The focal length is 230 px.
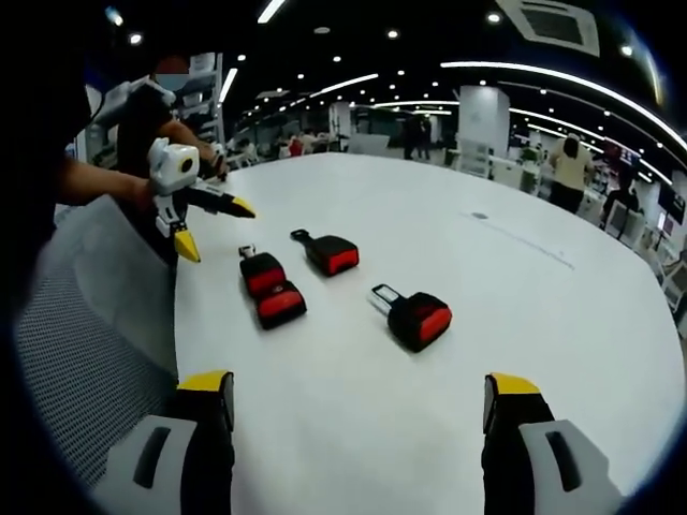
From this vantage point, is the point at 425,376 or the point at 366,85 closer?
the point at 425,376

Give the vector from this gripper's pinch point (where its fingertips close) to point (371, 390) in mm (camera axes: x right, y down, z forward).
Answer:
(13, 39, 41)

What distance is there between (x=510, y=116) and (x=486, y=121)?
30.44 inches

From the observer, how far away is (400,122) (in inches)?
192.30

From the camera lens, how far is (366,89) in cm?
489.7

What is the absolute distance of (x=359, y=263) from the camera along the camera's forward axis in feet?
1.013

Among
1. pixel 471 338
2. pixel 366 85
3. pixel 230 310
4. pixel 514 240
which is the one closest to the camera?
pixel 471 338

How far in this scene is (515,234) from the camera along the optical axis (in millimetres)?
407

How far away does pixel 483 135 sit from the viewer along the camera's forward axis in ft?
12.933

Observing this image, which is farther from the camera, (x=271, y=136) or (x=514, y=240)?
(x=271, y=136)

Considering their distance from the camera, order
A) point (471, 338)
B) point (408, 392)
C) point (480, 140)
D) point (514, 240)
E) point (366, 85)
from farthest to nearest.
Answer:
point (366, 85) → point (480, 140) → point (514, 240) → point (471, 338) → point (408, 392)

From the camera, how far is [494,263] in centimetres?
31.3

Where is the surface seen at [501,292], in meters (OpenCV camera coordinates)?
(0.203, 0.034, 0.256)

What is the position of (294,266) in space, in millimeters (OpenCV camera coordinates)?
(-81, 0, 322)

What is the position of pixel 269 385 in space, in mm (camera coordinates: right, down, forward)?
(-70, 103, 169)

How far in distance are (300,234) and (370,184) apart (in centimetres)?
42.8

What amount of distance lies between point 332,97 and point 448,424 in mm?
6913

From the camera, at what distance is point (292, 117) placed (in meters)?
5.142

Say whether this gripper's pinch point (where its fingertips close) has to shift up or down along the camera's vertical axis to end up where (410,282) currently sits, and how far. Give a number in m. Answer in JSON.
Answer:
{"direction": "up", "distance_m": 0.041}

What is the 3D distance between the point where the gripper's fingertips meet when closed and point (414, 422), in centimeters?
7.4

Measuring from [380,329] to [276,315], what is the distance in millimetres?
105

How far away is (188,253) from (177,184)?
0.435ft

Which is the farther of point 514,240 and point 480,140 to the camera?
point 480,140

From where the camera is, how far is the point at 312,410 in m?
0.152

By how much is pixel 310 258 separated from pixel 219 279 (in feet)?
0.474

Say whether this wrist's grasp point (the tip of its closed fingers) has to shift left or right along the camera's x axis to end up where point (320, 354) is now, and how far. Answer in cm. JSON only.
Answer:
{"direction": "left", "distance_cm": 3.2}

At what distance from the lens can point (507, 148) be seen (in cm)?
388.2
